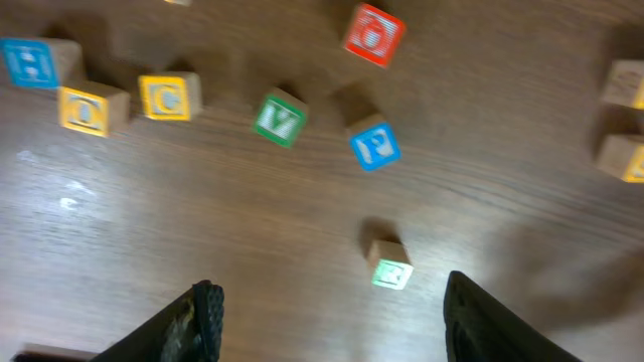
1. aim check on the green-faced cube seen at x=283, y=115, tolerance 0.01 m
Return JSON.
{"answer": false}
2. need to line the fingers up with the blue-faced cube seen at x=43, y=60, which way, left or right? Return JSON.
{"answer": "left"}
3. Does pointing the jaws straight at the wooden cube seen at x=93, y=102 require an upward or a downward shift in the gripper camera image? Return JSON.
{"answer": "up"}
